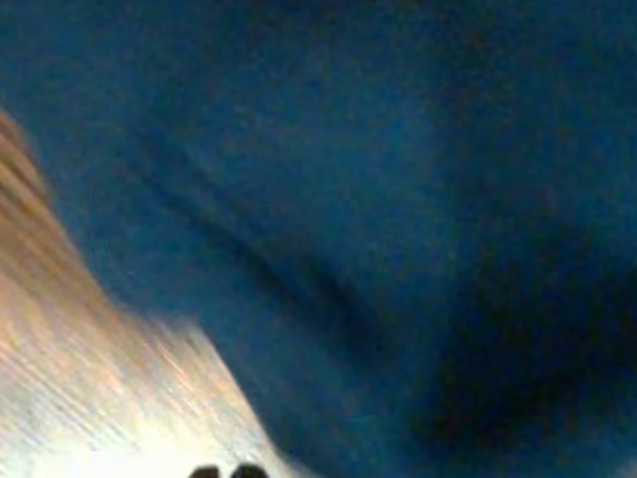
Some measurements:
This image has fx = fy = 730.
(1) What is the direct line distance between point (x=375, y=405) and point (x=122, y=77)?
Options: 4.0 in | 2.8 in
Solution: 2.8 in
(2) I'd like to know the distance between point (x=631, y=310) and point (x=106, y=81).
Options: 6.2 in | 3.0 in | 2.1 in | 4.3 in
Solution: 4.3 in
(3) Can you tell how far point (x=375, y=405) is from the camera?
Options: 9.3 in | 5.1 in
Solution: 5.1 in
(4) What's the camera's distance to point (x=122, y=77)?
Options: 3.8 in | 6.2 in
Solution: 3.8 in
(5) depth of point (x=32, y=322)
Options: 8.2 in | 3.9 in | 1.9 in | 17.1 in
Solution: 3.9 in
(6) What's the distance from my viewpoint to point (x=631, y=310)?
Options: 8.7 in | 5.9 in
Solution: 5.9 in
